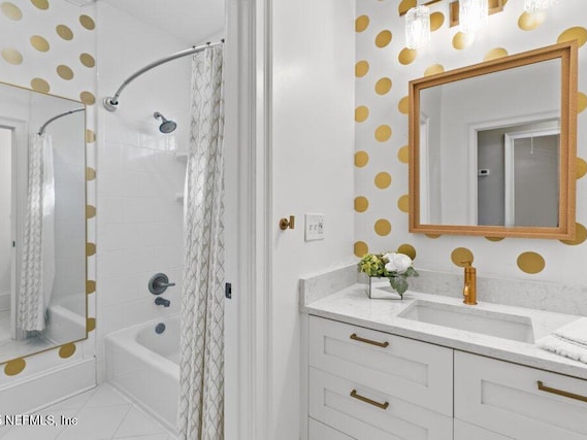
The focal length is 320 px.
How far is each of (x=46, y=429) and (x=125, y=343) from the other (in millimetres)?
528

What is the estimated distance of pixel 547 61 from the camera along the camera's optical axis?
1.22 metres

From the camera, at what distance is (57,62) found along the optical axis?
1909 mm

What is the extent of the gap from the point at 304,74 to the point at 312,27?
0.78ft

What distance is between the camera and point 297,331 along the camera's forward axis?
1294 mm

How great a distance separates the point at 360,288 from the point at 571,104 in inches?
43.4

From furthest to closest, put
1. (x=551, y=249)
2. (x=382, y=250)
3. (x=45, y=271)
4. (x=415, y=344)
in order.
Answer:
(x=45, y=271) → (x=382, y=250) → (x=551, y=249) → (x=415, y=344)

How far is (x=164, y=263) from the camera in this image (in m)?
2.50

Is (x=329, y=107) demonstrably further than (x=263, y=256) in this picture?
Yes

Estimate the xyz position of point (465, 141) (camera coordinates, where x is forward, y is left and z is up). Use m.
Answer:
(1.38, -0.75, 0.34)

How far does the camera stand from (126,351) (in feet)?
6.42

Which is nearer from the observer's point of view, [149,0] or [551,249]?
[551,249]

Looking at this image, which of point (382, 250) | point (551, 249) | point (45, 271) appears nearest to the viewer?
point (551, 249)

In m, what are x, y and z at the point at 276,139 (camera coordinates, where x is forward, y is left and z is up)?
(1.17, 0.06, 0.30)

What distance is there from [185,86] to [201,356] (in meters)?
2.18

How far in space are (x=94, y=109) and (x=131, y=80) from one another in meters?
0.31

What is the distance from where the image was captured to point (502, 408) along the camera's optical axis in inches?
35.6

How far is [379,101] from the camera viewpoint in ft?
5.27

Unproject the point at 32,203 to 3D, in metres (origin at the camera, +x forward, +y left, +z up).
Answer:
(1.82, 1.50, 0.09)

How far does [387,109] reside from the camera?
1.58m

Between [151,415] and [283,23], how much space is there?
209 centimetres

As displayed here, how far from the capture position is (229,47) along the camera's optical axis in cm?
114
